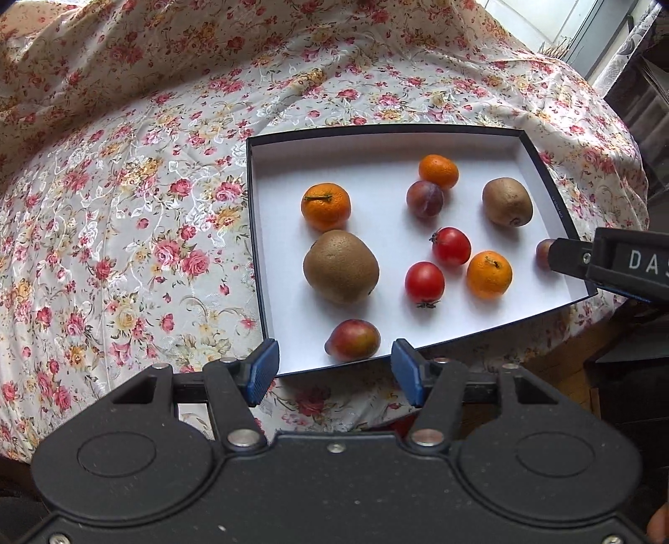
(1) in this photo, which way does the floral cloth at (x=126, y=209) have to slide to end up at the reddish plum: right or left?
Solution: Right
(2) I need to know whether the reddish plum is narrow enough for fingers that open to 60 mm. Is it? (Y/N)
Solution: Y
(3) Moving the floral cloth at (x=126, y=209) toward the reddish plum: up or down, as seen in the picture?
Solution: Down
